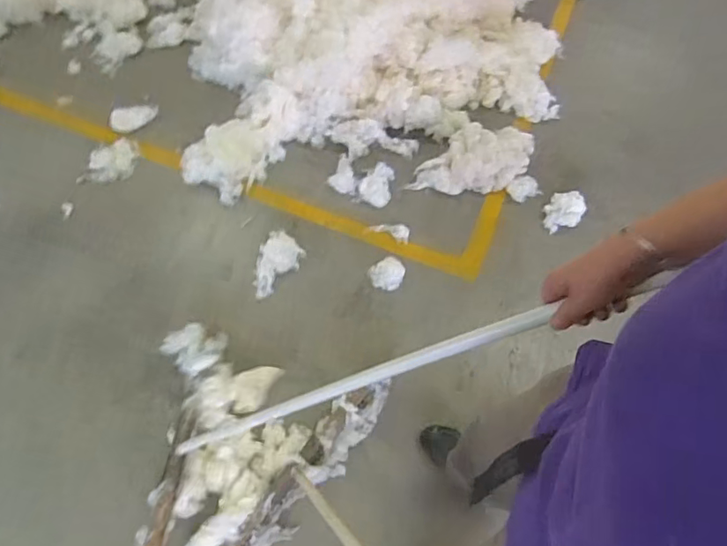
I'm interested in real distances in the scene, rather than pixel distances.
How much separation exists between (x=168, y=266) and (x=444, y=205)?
0.757 meters

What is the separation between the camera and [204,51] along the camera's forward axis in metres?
1.773

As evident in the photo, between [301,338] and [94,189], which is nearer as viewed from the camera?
[301,338]

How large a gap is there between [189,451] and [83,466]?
346mm

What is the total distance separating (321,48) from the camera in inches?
62.06

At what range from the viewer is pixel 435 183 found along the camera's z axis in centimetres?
156.5

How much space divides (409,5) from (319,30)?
0.908 ft

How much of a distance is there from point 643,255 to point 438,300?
973mm

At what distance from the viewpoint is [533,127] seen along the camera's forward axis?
1713 mm

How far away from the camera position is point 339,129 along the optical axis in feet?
5.292

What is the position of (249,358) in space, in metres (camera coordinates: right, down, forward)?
(-0.281, 0.212, 1.395)

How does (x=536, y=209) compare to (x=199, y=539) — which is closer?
(x=199, y=539)

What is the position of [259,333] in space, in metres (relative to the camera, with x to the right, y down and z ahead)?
(-0.261, 0.153, 1.417)

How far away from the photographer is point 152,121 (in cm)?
169.4

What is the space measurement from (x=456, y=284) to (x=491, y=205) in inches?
10.42

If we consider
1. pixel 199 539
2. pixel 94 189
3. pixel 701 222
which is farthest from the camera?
pixel 94 189

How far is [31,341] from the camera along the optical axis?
1398 mm

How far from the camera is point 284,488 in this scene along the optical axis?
1.199 m

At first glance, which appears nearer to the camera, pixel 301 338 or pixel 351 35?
pixel 301 338

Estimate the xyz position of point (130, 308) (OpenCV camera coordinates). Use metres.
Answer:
(-0.579, 0.088, 1.418)

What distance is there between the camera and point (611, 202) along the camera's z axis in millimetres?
1608

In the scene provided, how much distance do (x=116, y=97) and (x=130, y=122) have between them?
4.62 inches

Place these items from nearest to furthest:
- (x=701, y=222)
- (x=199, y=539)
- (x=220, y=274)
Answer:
(x=701, y=222) < (x=199, y=539) < (x=220, y=274)
